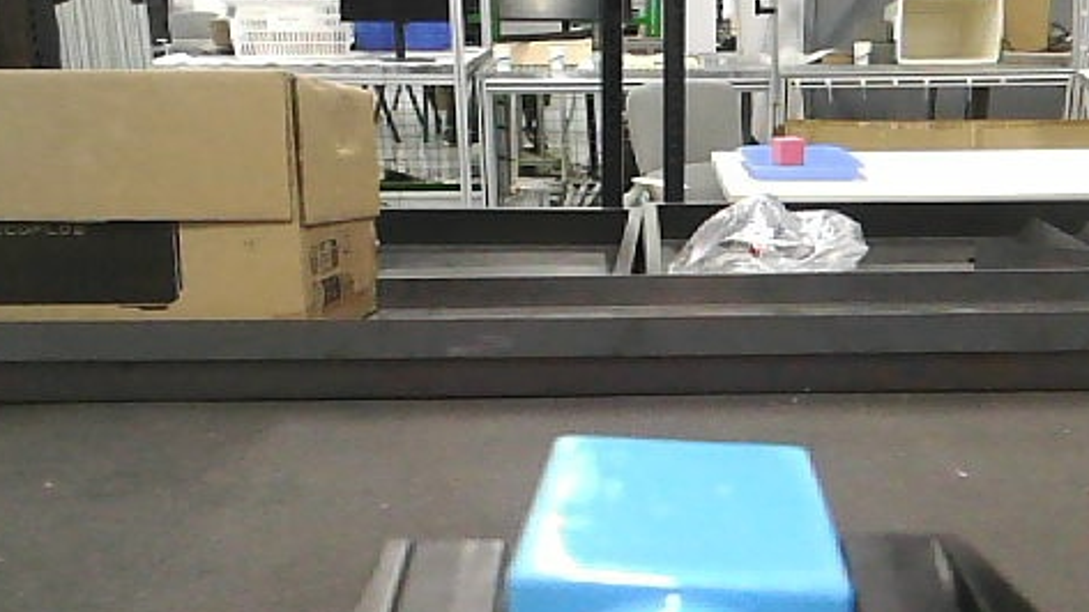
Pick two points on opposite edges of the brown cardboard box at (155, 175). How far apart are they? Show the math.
Real size ≈ 20.9 cm
Edges: (155, 72), (155, 316)
Apparent size = 316 - 72 = 244 px
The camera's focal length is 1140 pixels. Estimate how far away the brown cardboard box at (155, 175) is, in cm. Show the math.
Depth = focal length * real size / apparent size = 1140 * 20.9 / 244 = 97.6 cm
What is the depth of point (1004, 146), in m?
3.253
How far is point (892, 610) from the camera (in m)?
0.097
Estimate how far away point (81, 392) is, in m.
0.999
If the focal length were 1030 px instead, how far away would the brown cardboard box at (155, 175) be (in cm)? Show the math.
Depth = focal length * real size / apparent size = 1030 * 20.9 / 244 = 88.2 cm
